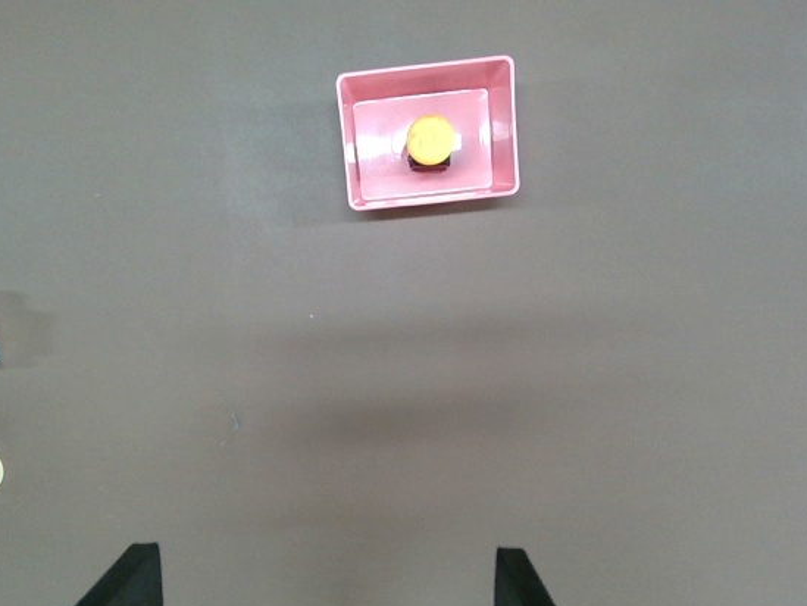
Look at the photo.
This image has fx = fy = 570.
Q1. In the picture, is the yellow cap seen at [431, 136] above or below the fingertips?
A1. Above

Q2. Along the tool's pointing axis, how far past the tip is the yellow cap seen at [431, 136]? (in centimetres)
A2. Approx. 31.8 cm

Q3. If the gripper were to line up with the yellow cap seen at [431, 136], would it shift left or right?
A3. Right

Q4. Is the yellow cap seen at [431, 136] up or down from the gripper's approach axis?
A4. Up

